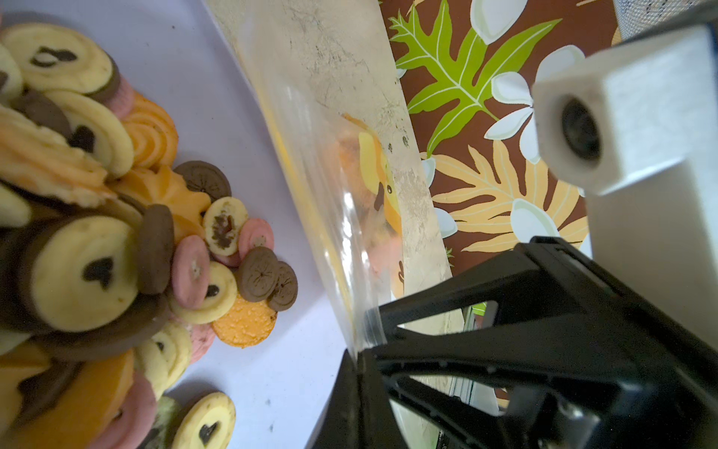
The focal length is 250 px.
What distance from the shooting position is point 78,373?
3.01 inches

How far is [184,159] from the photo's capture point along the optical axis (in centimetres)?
13.7

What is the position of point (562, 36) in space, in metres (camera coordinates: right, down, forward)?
(0.284, -0.241, 0.347)

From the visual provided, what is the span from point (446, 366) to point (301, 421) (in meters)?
0.136

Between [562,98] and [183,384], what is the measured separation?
19.1 cm

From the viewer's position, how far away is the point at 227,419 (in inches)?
5.01

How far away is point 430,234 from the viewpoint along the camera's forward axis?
0.429 m

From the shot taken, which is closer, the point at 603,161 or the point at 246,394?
the point at 603,161

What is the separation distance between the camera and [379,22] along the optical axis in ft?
1.241

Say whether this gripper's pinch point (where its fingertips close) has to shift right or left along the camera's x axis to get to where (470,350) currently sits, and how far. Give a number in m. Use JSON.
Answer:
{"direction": "right", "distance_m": 0.038}

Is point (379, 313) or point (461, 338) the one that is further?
point (379, 313)

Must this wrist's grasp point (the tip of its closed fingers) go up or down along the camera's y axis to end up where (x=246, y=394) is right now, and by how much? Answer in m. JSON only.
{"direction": "down", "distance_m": 0.044}

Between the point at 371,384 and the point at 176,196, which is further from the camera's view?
the point at 176,196

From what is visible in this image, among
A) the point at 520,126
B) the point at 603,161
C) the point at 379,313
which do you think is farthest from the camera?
the point at 520,126

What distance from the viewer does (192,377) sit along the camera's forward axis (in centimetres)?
12.6

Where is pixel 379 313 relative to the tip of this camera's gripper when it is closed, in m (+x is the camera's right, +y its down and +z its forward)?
(0.010, -0.010, 0.023)

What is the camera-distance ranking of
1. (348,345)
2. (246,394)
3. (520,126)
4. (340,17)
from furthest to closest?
(520,126) → (340,17) → (246,394) → (348,345)

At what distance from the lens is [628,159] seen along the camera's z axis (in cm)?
6.6

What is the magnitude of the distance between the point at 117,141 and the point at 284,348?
138mm

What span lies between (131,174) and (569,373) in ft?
0.545

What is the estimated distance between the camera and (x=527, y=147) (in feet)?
1.354

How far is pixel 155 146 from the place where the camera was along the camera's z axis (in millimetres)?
116

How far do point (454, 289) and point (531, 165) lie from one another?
0.411m

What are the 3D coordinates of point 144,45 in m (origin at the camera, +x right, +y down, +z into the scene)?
(-0.109, -0.085, 0.129)

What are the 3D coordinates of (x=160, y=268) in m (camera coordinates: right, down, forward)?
(-0.071, 0.016, 0.091)

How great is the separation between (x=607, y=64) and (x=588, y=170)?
0.093 ft

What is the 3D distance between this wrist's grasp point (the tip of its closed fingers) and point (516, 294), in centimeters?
7.4
